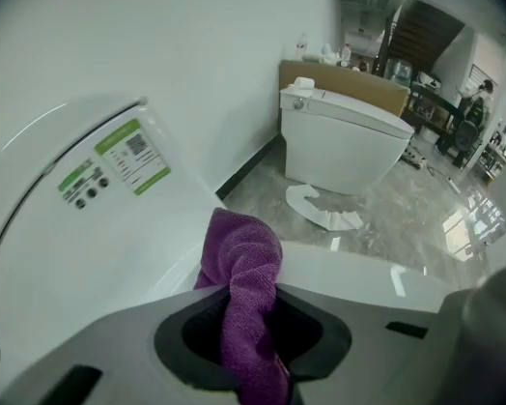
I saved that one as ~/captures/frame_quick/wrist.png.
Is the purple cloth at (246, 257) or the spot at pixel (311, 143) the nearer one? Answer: Pretty sure it's the purple cloth at (246, 257).
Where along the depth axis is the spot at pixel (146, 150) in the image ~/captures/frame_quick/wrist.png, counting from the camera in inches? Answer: 5.3 inches, roughly.
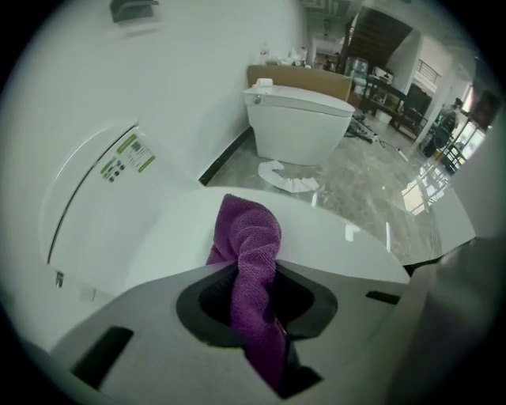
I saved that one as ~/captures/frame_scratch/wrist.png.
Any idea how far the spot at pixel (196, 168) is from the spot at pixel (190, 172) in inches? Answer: I get 2.2 inches.
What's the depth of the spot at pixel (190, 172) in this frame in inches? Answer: About 27.6 inches from the camera.
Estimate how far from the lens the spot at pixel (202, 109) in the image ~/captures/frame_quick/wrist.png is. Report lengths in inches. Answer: Depth: 20.4 inches.
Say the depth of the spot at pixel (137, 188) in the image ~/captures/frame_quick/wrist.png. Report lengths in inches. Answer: Close to 5.5 inches.
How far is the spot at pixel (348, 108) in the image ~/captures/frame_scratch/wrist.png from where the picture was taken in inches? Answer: Roughly 18.8 inches from the viewpoint.
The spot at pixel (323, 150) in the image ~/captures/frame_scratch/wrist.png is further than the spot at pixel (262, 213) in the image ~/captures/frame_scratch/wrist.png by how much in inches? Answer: Roughly 24.1 inches.
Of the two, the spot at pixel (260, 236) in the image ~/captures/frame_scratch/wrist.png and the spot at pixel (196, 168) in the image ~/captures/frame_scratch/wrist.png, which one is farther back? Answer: The spot at pixel (196, 168) in the image ~/captures/frame_scratch/wrist.png is further.
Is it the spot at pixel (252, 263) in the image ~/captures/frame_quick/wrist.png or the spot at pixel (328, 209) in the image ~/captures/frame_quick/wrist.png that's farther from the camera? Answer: Probably the spot at pixel (328, 209) in the image ~/captures/frame_quick/wrist.png.
